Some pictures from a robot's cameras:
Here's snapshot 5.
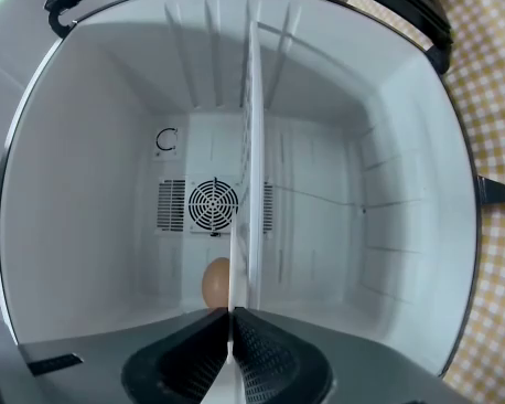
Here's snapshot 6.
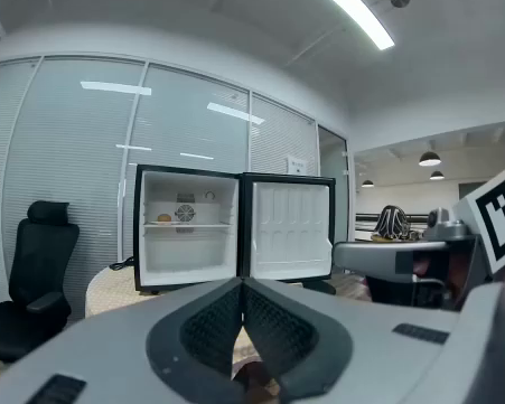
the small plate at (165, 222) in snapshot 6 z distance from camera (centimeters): 59
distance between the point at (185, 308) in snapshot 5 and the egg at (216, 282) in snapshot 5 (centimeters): 14
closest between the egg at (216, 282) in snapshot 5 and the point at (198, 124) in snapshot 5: egg at (216, 282) in snapshot 5
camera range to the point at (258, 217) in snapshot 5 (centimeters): 11
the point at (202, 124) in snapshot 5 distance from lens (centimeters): 29
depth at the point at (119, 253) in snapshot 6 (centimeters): 102
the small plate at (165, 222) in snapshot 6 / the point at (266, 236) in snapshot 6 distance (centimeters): 40
